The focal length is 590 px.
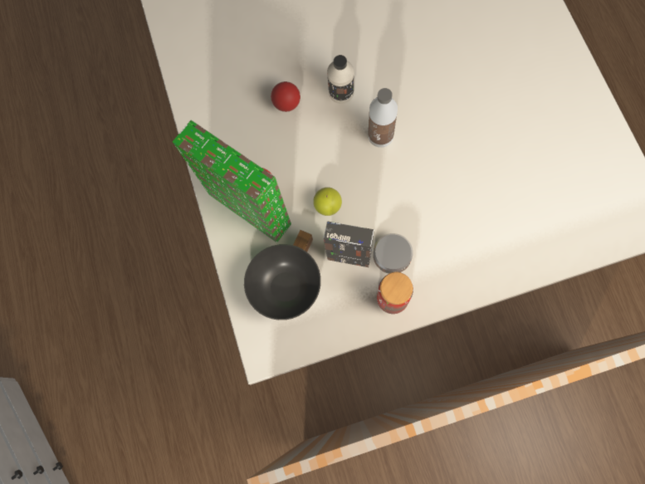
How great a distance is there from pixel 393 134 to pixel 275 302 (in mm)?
468

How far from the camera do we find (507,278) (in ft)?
4.206

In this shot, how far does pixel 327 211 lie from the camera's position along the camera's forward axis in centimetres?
129.7

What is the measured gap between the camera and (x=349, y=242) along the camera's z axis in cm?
113.6

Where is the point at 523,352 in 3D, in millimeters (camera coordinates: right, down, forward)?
(723, 397, 2135)

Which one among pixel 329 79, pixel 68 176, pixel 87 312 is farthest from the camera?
pixel 68 176

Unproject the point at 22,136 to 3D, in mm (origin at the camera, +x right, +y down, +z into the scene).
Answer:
(-1250, -440, 2472)

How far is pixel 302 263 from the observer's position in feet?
4.237

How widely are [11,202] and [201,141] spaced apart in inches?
65.65

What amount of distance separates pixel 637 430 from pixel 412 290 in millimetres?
1384

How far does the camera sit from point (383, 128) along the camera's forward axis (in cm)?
128.3

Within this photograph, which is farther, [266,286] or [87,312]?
[87,312]

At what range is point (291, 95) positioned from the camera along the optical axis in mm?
1358

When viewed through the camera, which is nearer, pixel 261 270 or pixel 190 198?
pixel 261 270

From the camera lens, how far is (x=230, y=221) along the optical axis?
1.350 meters

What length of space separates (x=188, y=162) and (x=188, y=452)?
131.6cm

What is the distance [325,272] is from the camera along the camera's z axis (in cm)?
130.6
